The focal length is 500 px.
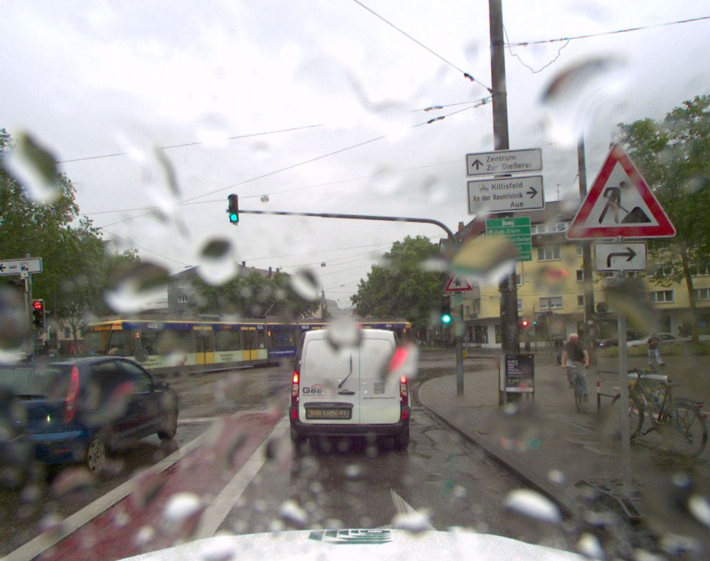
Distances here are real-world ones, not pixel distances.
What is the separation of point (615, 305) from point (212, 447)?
178 feet

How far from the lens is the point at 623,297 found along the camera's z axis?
53988 mm

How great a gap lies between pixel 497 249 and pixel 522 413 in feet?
12.5

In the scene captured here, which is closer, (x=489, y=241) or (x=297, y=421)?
(x=297, y=421)

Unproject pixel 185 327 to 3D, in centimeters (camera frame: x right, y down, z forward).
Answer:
(-926, 257, 2686)

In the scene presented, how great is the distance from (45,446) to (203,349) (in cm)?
2356

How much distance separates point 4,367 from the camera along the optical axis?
5346mm

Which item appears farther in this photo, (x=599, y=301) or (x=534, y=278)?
(x=599, y=301)

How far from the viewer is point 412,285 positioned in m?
61.6

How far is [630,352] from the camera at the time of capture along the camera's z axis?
109ft

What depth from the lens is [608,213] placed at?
3.97m

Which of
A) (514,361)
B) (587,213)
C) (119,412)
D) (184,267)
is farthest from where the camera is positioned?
(184,267)

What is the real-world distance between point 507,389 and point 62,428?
30.2 ft

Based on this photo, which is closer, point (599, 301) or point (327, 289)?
point (327, 289)

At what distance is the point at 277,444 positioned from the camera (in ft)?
21.8

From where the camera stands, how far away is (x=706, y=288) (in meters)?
52.5

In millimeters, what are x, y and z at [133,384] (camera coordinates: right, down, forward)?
(-3129, 1457, 6821)

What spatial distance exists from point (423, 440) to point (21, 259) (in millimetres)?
13952

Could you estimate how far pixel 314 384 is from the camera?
22.5ft

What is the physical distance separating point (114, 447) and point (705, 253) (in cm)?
4096

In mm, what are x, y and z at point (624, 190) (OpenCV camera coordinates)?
(2066, -669, 3993)

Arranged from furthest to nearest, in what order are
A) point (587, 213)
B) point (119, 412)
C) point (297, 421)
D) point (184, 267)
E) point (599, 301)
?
point (599, 301) > point (184, 267) > point (297, 421) > point (119, 412) > point (587, 213)

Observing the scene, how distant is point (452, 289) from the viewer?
1497 centimetres
